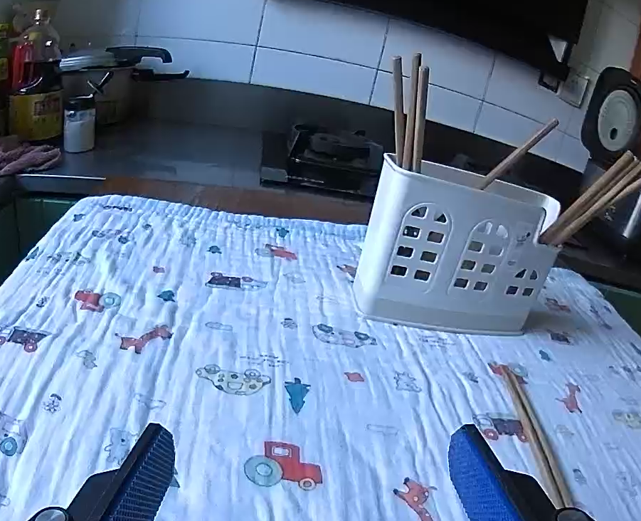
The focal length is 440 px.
Input: Could you estimate how far the white utensil holder @ [454, 255] is from the camera (cm)?
Output: about 37.7 cm
Input: Estimate depth: the stove @ [322, 155]. I need it in cm.
Output: about 91.4 cm
Input: For this image, determine the depth of the rice cooker @ [617, 116]. I need it in cm.
Output: about 105.0 cm
Input: Which of these two is further from the camera: the spot at pixel [489, 203], the white cloth @ [180, 397]?
Output: the spot at pixel [489, 203]
